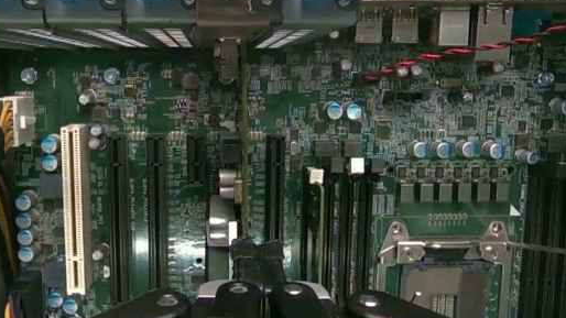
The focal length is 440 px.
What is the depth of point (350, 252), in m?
0.23
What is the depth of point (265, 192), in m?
0.23
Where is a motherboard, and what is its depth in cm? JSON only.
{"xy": [389, 181], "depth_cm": 23.1}
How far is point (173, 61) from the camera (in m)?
0.22
